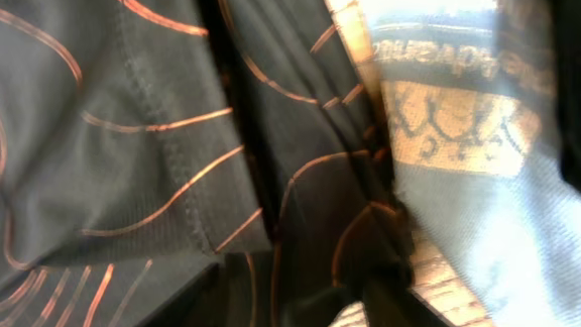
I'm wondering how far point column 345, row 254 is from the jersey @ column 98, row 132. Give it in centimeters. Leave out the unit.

6.8

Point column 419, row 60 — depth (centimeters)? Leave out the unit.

7.1

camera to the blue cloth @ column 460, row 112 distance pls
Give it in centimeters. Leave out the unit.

7.0

